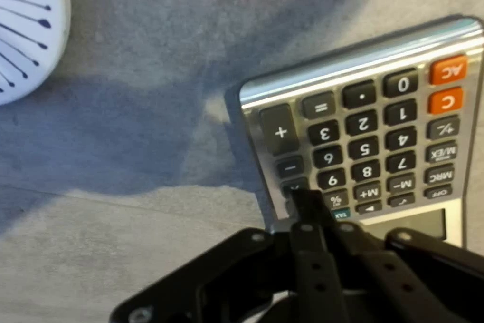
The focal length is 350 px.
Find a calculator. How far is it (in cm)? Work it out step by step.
Location: (367, 149)
Endpoints: (241, 106), (474, 132)
Size in pixels = sqrt((474 - 241)^2 + (132 - 106)^2) = 234 px
Physical size: about 10.9 cm
Depth = focal length * physical size / size in pixels = 350 * 10.9 / 234 = 16.3 cm
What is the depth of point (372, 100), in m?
0.147
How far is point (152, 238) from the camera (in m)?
0.217
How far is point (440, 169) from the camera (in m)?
0.172
